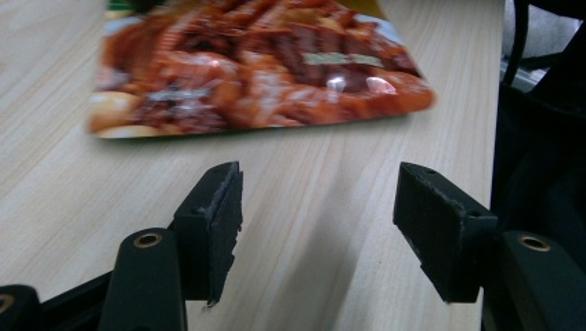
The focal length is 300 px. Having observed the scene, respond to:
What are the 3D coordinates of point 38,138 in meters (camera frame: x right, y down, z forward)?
(-0.107, -0.011, 0.125)

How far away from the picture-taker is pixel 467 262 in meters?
0.069

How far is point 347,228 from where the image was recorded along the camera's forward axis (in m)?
0.130

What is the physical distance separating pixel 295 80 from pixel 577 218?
205 millimetres

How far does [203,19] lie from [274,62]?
47mm

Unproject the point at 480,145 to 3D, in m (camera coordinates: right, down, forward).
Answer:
(0.104, -0.011, 0.164)

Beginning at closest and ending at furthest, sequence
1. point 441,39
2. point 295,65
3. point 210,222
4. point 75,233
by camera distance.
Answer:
point 210,222 < point 75,233 < point 295,65 < point 441,39

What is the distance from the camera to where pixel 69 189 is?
0.118 meters

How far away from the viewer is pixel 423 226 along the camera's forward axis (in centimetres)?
8.3

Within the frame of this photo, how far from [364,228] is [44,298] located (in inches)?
4.76

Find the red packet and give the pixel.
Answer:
(263, 68)

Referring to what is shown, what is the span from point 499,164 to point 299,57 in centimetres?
19.1

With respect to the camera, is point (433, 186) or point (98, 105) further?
point (98, 105)

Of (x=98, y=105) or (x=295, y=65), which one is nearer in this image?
(x=98, y=105)

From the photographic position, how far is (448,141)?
0.161 meters

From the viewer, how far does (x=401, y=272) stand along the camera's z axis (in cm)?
12.5

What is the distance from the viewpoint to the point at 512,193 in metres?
0.223

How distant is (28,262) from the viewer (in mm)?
105
